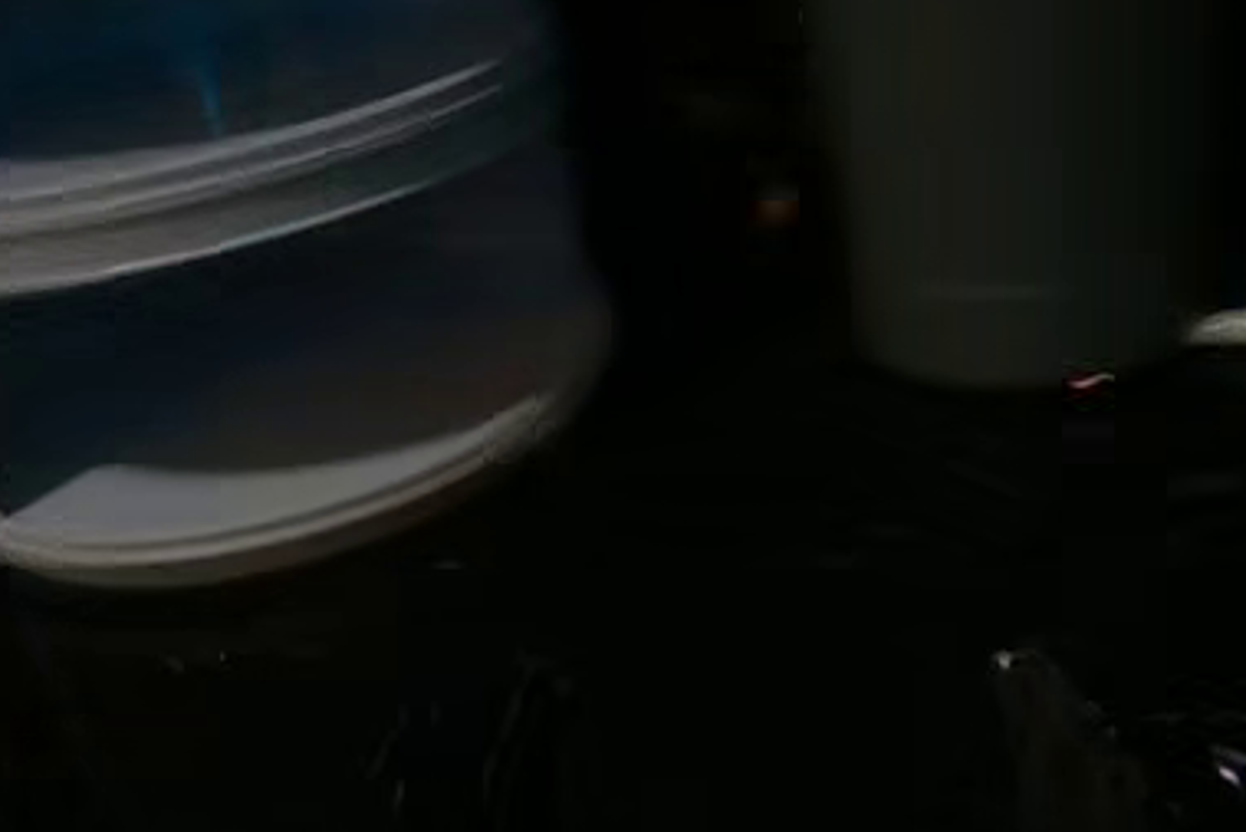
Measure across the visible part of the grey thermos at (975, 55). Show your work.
Actual size ≈ 10.9 cm
Endpoints: (810, 55), (1218, 55)
Apparent size = 1218 - 810 = 408 px
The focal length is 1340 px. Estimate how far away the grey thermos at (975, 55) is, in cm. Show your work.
Distance from the camera = focal length · actual size / apparent size = 1340 · 10.9 / 408 = 35.8 cm
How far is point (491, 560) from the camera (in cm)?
36.6
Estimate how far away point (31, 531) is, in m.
0.392
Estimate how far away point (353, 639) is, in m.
0.344
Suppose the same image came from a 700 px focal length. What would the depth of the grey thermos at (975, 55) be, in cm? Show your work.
Distance from the camera = focal length · actual size / apparent size = 700 · 10.9 / 408 = 18.7 cm
